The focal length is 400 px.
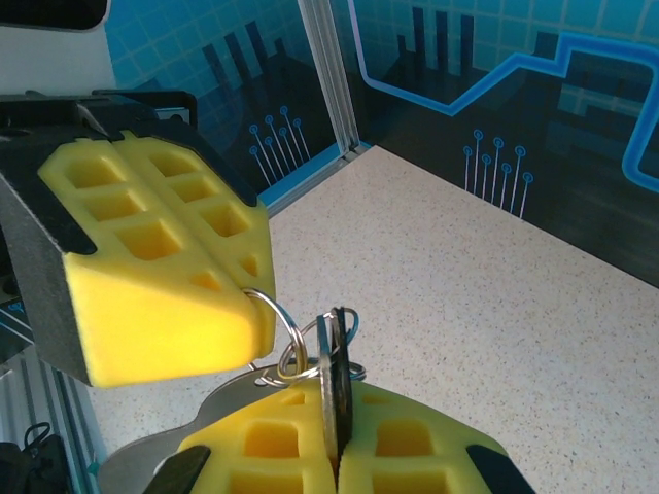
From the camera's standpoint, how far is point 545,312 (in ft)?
1.781

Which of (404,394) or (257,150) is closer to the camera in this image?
(404,394)

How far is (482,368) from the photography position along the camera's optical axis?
51.4 cm

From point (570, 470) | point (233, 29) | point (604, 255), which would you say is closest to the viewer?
point (570, 470)

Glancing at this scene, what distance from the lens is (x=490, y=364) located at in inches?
20.28

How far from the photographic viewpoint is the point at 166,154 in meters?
0.107

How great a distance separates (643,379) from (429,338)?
0.246 meters

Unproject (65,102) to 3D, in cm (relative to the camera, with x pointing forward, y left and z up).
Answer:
(10.7, 7.1, 4.0)

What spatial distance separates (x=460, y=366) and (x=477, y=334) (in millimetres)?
53

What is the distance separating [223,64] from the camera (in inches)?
27.09

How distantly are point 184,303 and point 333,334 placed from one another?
1.18 inches

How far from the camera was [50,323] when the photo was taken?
0.297ft

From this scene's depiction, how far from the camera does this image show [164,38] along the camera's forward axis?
2.015 feet

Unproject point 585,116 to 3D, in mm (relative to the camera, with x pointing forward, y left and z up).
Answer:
(471, -300, 159)

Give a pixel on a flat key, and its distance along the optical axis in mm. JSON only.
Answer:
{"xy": [335, 360], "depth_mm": 68}

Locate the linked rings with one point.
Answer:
[292, 334]

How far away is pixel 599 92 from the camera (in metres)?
0.442

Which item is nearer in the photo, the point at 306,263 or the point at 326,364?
the point at 326,364

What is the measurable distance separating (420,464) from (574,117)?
545 mm
